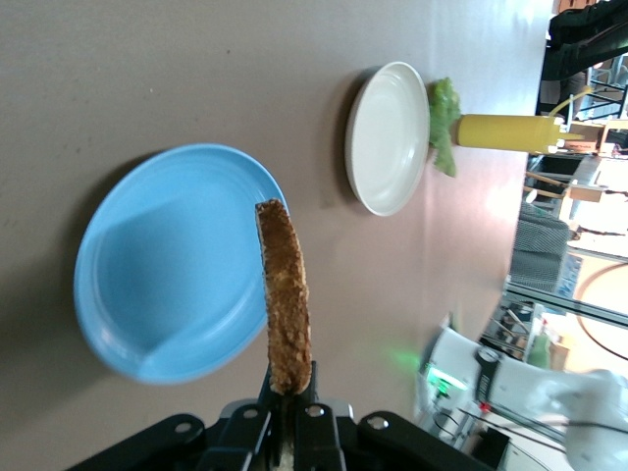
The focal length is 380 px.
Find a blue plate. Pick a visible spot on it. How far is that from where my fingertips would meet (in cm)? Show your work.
Where the fingertips would meet: at (293, 383), depth ≈ 16.4 cm
Blue plate: at (169, 279), depth ≈ 31.8 cm
Ahead = object depth - fingertip depth = 31.8 - 16.4 = 15.4 cm
Right of the fingertips ≈ -11.4 cm
Down from the fingertips ≈ -2.9 cm
Total distance = √(ahead² + right² + down²) = √(15.4² + (-11.4)² + (-2.9)²) = 19.4 cm
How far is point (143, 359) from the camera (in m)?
0.305
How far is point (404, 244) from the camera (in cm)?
68.8
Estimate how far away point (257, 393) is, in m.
0.452
